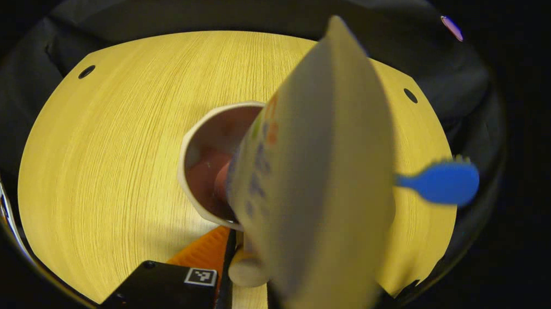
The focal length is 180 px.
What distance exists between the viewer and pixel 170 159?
0.633 ft

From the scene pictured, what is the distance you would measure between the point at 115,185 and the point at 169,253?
0.125 metres

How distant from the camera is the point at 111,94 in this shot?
20.8cm

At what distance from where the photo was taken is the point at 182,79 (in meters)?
0.252

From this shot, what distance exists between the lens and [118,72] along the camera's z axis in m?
0.232

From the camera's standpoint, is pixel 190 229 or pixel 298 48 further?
pixel 298 48

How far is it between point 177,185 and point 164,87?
19.9cm

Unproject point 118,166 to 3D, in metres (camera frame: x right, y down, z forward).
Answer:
(-0.213, 0.021, 0.168)

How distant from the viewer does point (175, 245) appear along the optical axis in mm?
153

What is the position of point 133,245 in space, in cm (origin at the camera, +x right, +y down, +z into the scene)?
(-17.0, 13.4, 13.5)

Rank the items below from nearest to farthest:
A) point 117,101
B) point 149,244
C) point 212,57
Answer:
1. point 149,244
2. point 117,101
3. point 212,57

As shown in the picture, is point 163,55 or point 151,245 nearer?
point 151,245

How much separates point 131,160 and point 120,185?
4.4cm

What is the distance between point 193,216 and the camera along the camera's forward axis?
0.174 meters

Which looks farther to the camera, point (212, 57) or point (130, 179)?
point (212, 57)

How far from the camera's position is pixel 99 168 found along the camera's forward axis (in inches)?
6.17

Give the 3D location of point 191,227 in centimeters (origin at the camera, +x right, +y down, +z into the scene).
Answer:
(-9.4, 9.7, 16.8)

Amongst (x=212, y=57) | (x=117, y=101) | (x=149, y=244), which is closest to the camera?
(x=149, y=244)

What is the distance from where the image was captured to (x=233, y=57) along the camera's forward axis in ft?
0.990

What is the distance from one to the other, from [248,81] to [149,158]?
214 mm

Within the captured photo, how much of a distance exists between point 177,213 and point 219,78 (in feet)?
0.830

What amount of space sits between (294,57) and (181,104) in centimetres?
26.9

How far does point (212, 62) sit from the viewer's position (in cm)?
28.4
